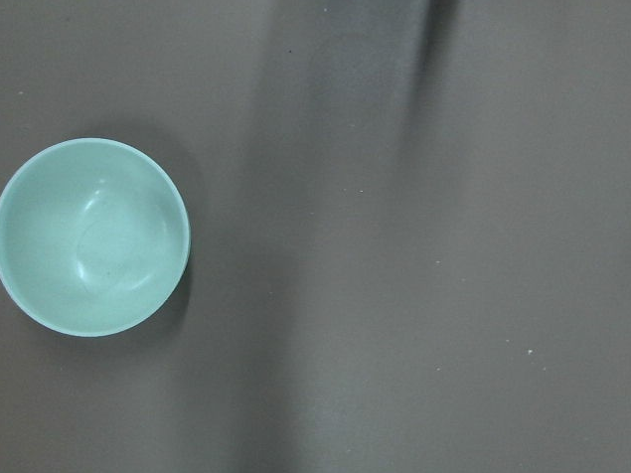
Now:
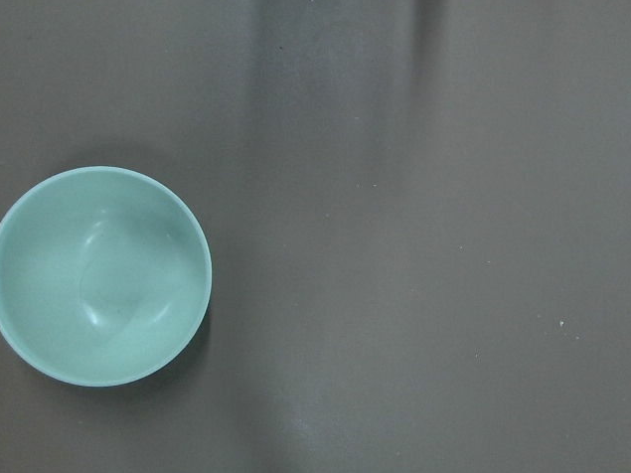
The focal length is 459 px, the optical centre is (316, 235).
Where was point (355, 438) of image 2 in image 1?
[307, 428]
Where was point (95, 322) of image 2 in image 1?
[86, 280]
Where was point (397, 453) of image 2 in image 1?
[346, 450]
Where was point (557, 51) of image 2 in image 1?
[562, 83]
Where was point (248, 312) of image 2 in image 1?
[225, 293]
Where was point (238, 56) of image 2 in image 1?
[250, 55]
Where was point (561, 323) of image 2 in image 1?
[530, 351]
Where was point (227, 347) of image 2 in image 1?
[200, 322]
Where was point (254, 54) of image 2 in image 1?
[265, 54]
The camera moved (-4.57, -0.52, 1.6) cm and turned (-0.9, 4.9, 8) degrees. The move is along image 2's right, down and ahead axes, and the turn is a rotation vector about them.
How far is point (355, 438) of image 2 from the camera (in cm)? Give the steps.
Same point in image 1: (307, 428)
Lens distortion: small
Corrected for the turn = (307, 428) rotated by (0.9, -4.9, -8) degrees = (294, 422)
Shift in x = 294 − 355 = -61 px
Pixels from centre = 294 − 316 = -22 px
Depth = (focal length × move right − pixels from centre × move ahead) / shift = (459 × (-4.57) − (-22) × 1.6) / (-61) = (-2097.63 − (-35.2)) / (-61) = -2062.43 / (-61) = 33.8 cm
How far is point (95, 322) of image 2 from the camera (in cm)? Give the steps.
Same point in image 1: (86, 280)
Lens distortion: small
Corrected for the turn = (86, 280) rotated by (0.9, -4.9, -8) degrees = (44, 311)
Shift in x = 44 − 95 = -51 px
Pixels from centre = 44 − 316 = -272 px
Depth = (focal length × move right − pixels from centre × move ahead) / shift = (459 × (-4.57) − (-272) × 1.6) / (-51) = (-2097.63 − (-435.2)) / (-51) = -1662.43 / (-51) = 32.6 cm
